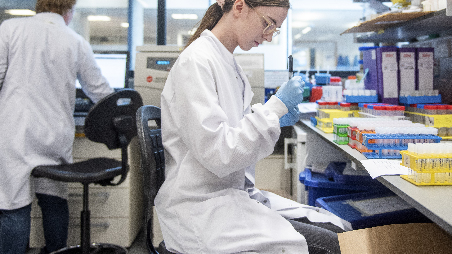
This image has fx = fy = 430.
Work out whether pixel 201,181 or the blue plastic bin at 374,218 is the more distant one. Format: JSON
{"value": "blue plastic bin at 374,218"}

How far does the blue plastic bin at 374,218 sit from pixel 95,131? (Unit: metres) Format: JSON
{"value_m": 1.14}

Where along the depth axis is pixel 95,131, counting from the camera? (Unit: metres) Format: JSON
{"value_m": 1.75}

